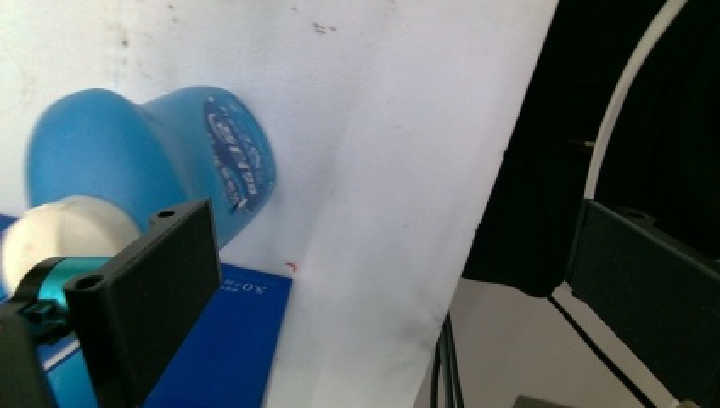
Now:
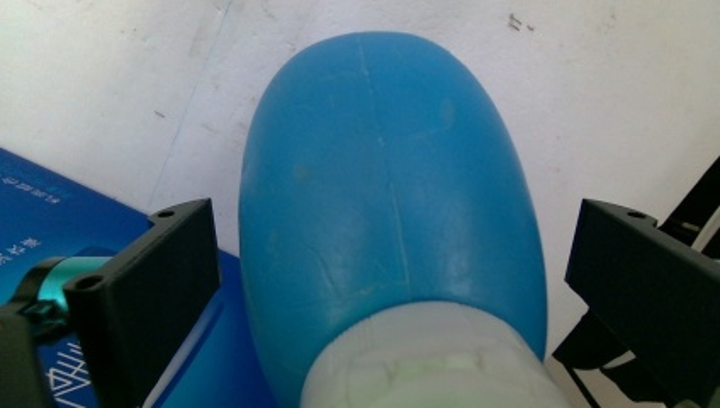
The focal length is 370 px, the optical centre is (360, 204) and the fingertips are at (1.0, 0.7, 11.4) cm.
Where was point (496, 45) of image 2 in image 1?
[313, 48]
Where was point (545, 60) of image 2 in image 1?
[354, 48]
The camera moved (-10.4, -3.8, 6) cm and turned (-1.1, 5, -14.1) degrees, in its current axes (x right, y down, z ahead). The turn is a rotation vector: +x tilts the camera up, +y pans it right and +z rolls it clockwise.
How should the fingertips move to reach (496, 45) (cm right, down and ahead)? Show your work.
In image 1: (313, 48)
Lens distortion: small
Without the rotation = (313, 48) rotated by (1.1, -5, 14.1) degrees = (321, 27)
Disparity in x = 321 − 496 = -175 px
Pixels from centre = 321 − 360 = -39 px
Depth = (focal length × move right − pixels from centre × move ahead) / disparity = (370 × (-10.4) − (-39) × 6) / (-175) = (-3848 − (-234)) / (-175) = -3614 / (-175) = 20.7 cm
Right of the camera = (x − centre x) × depth / focal length = (496 − 360) × 20.7 / 370 = 7.6 cm
Down from the camera = (y − centre y) × depth / focal length = (45 − 204) × 20.7 / 370 = -8.9 cm
From the fingertips = (right, down, depth) − fingertips = (7.6, -8.9, 20.7) − (1.0, 0.7, 11.4) = (6.6, -9.6, 9.3) cm
Between the fingers? no
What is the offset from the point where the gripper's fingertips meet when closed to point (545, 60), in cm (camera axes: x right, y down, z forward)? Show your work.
In image 1: (354, 48)
Lens distortion: small
Without the rotation = (354, 48) rotated by (1.1, -5, 14.1) degrees = (361, 39)
Disparity in x = 361 − 545 = -184 px
Pixels from centre = 361 − 360 = 1 px
Depth = (focal length × move right − pixels from centre × move ahead) / disparity = (370 × (-10.4) − 1 × 6) / (-184) = (-3848 − 6) / (-184) = -3854 / (-184) = 20.9 cm
Right of the camera = (x − centre x) × depth / focal length = (545 − 360) × 20.9 / 370 = 10.4 cm
Down from the camera = (y − centre y) × depth / focal length = (60 − 204) × 20.9 / 370 = -8.1 cm
From the fingertips = (right, down, depth) − fingertips = (10.4, -8.1, 20.9) − (1.0, 0.7, 11.4) = (9.4, -8.8, 9.5) cm
Between the fingers? no
